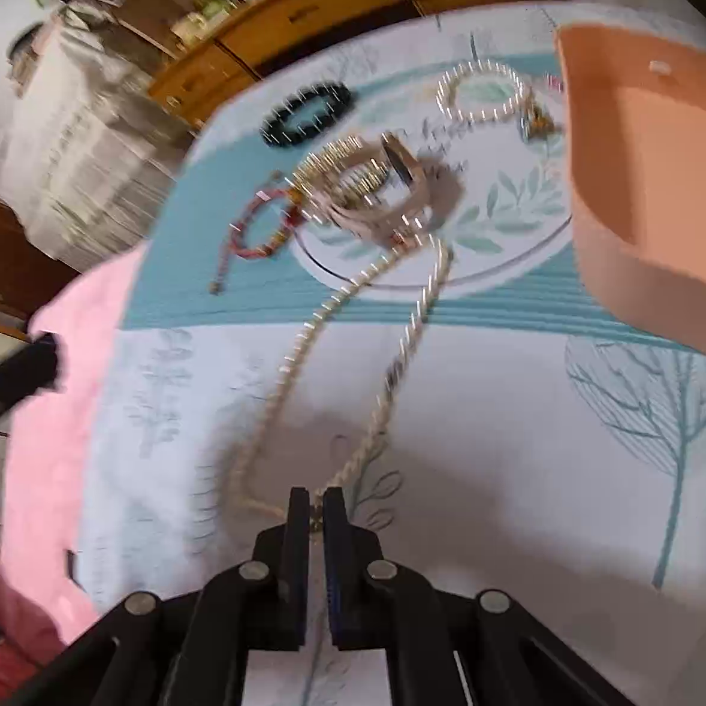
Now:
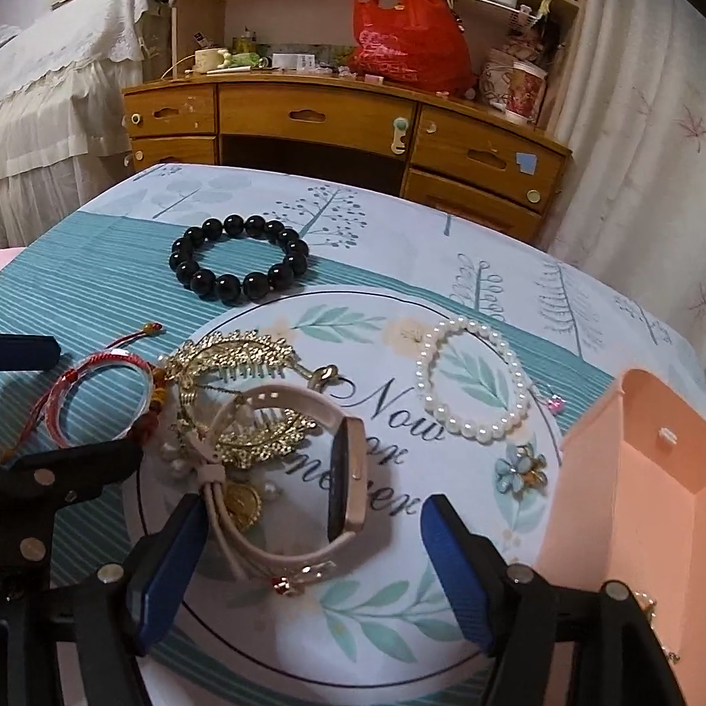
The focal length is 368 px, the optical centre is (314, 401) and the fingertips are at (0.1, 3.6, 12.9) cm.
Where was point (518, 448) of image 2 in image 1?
[525, 113]
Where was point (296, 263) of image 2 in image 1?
[340, 95]
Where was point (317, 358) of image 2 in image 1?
[377, 131]
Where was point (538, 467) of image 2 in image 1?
[539, 114]
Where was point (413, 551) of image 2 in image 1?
[475, 188]
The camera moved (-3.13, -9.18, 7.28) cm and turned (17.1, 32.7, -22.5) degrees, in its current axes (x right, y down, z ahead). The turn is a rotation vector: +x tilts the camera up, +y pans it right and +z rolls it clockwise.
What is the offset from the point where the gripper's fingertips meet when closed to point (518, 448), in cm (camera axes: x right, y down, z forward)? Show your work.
Same point in image 1: (525, 113)
Lens distortion: too large to triangulate
Depth ≈ 14.4 cm
Right of the camera ≈ 9.1 cm
Down from the camera ≈ 2.1 cm
Offset = (right, down, depth) - fingertips = (9.1, 2.1, 14.4) - (0.1, 3.6, 12.9) = (9.0, -1.5, 1.5) cm
Between the fingers? no
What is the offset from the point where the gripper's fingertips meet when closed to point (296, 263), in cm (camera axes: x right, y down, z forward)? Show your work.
Same point in image 1: (340, 95)
Lens distortion: too large to triangulate
Depth ≈ 20.7 cm
Right of the camera ≈ -1.1 cm
Down from the camera ≈ -8.2 cm
Offset = (right, down, depth) - fingertips = (-1.1, -8.2, 20.7) - (0.1, 3.6, 12.9) = (-1.2, -11.8, 7.8) cm
Between the fingers? no
